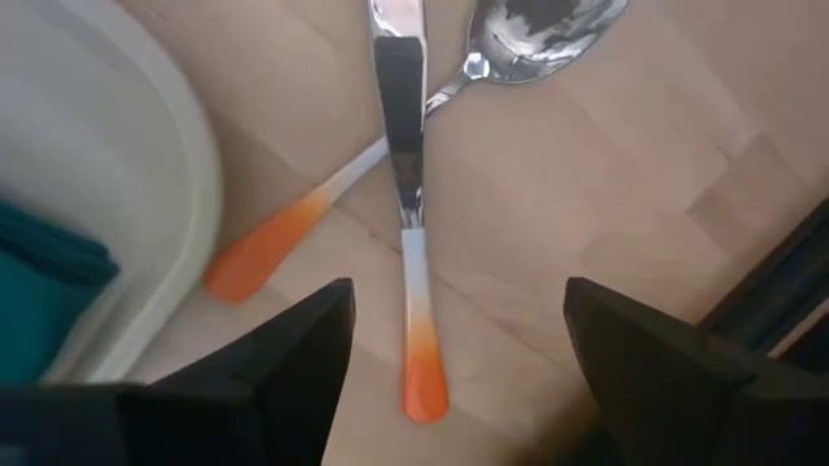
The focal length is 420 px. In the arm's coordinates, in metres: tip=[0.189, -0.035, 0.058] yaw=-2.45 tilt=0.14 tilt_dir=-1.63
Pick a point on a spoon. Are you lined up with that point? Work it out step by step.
Spoon: pixel (538, 26)
Where the gripper would land: (423, 233)
Error right in the picture ≈ 0.039 m
Error up in the picture ≈ 0.080 m
Picture right, in the arm's axes = (cos(yaw), sin(yaw)) = (cos(-2.45), sin(-2.45)) = (-0.770, -0.638)
Picture up, in the arm's axes = (-sin(yaw), cos(yaw)) = (0.638, -0.770)
Move = error right × picture right + error up × picture up = 0.039 × (-0.770, -0.638) + 0.080 × (0.638, -0.770) = (0.021, -0.086) m
Goal = tip + move = (0.189, -0.035) + (0.021, -0.086) = (0.210, -0.121) m
Length of the move = √(0.021² + (-0.086)²) = 0.089 m
Lined up (within 0.02 m)? 0.089 ≥ 0.02, so no
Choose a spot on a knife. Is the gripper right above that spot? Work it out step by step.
Knife: pixel (404, 154)
Where the gripper would land: (423, 233)
Error right in the picture ≈ -0.009 m
Error up in the picture ≈ 0.033 m
Picture right, in the arm's axes = (cos(yaw), sin(yaw)) = (cos(-2.45), sin(-2.45)) = (-0.770, -0.638)
Picture up, in the arm's axes = (-sin(yaw), cos(yaw)) = (0.638, -0.770)
Move = error right × picture right + error up × picture up = -0.009 × (-0.770, -0.638) + 0.033 × (0.638, -0.770) = (0.028, -0.020) m
Goal = tip + move = (0.189, -0.035) + (0.028, -0.020) = (0.217, -0.055) m
Length of the move = √(0.028² + (-0.020)²) = 0.034 m
Lined up (within 0.02 m)? 0.034 ≥ 0.02, so no
